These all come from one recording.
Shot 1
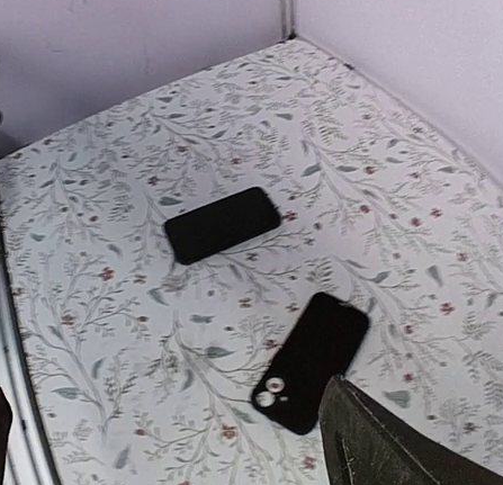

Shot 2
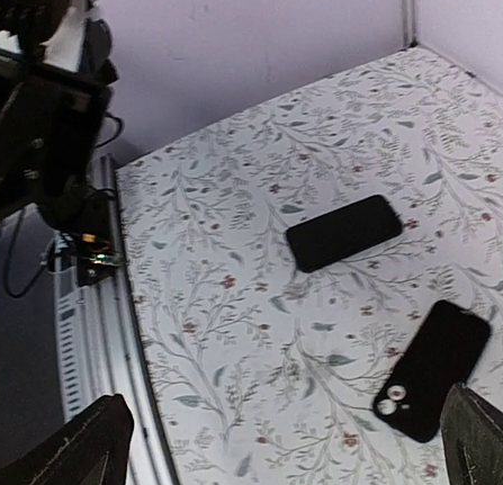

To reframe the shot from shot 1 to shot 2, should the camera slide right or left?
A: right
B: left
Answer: B
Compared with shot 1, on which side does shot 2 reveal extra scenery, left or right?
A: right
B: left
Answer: B
